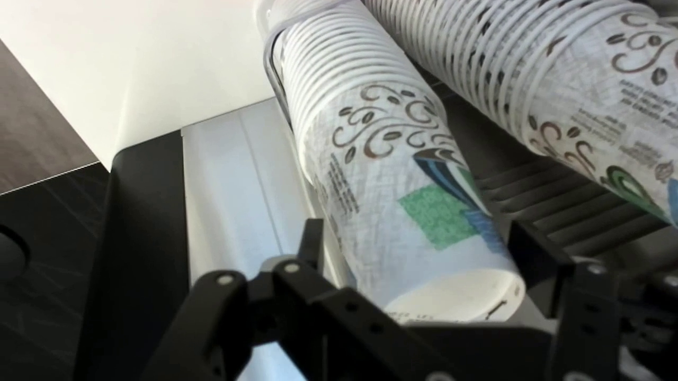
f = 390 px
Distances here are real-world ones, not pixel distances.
[request] I'd like to know the distance between pixel (265, 284) and pixel (476, 75).
[reply] 19.2 cm
[request] distance pixel (217, 213) and pixel (168, 224)
[reply] 3.9 cm
[request] What is the distance between the camera and pixel (217, 213)?
[reply] 29.8 cm
[request] If I'm looking through this camera, how far away is pixel (286, 155)?
[reply] 33.3 cm
[request] Tell me: pixel (476, 75) or pixel (94, 115), which is nearer the camera?
[reply] Pixel (476, 75)
[request] Pixel (586, 342) and pixel (94, 115): distance?
[reply] 40.6 cm
[request] Do you think pixel (586, 342) or pixel (168, 224) is closer to the camera?
[reply] Pixel (586, 342)
